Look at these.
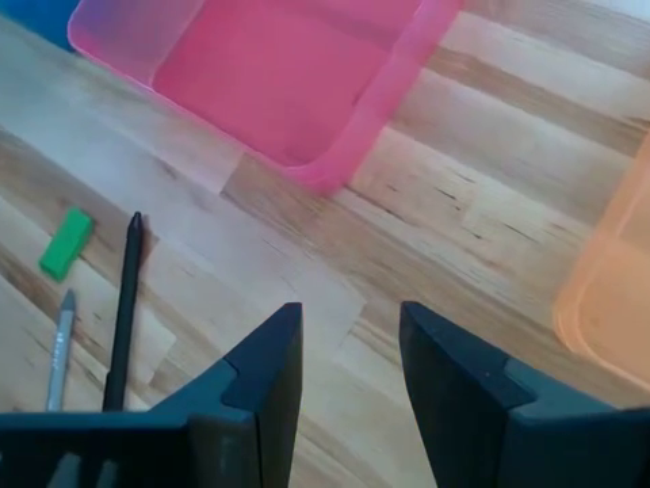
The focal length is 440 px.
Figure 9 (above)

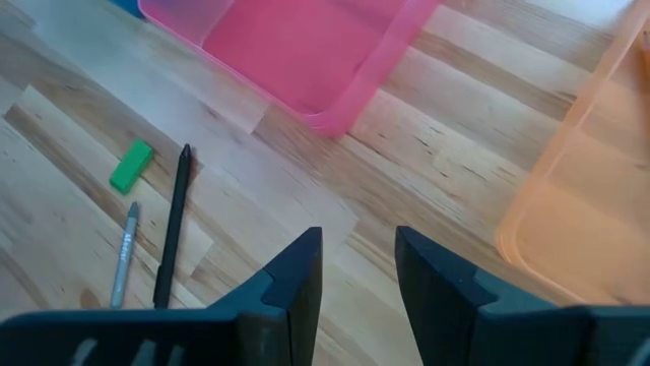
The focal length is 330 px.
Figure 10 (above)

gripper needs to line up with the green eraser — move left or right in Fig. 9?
Left

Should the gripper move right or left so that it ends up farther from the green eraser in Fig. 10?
Right

